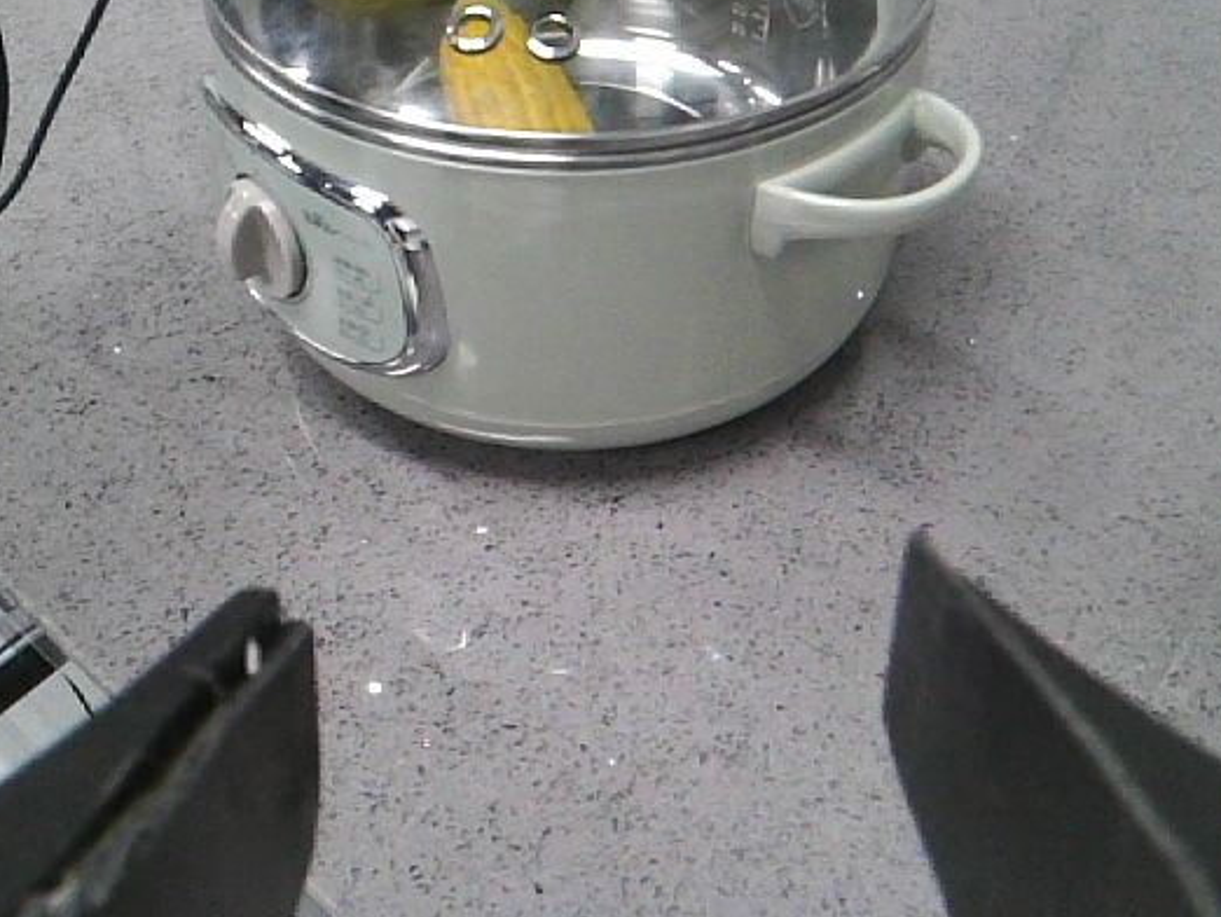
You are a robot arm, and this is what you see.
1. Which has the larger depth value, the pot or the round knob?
The round knob
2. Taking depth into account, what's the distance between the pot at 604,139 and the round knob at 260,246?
11.9 centimetres
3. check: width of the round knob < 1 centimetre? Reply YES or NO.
NO
